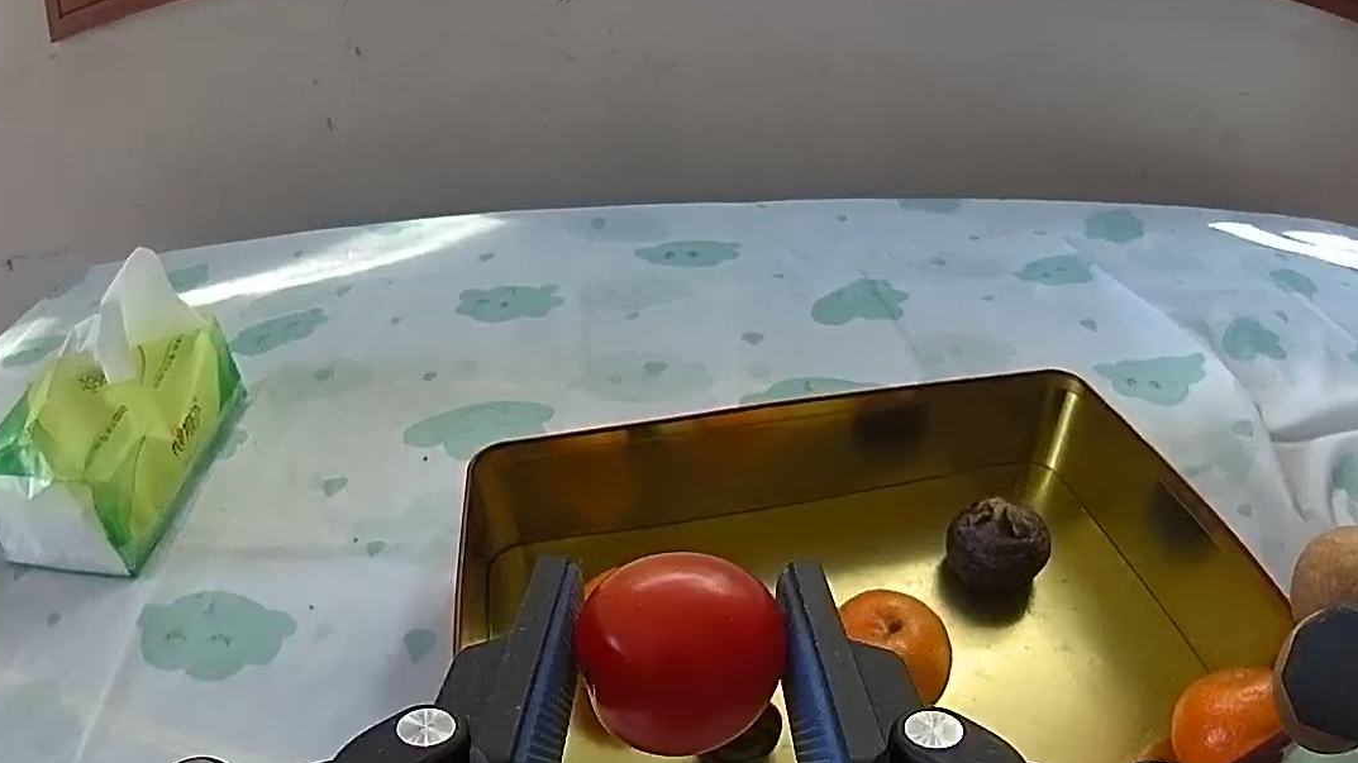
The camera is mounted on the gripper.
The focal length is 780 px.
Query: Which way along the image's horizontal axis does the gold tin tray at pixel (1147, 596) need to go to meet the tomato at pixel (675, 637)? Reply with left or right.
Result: left
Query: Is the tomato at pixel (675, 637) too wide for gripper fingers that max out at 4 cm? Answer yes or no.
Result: no
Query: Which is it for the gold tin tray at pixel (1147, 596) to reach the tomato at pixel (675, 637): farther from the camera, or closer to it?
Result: closer
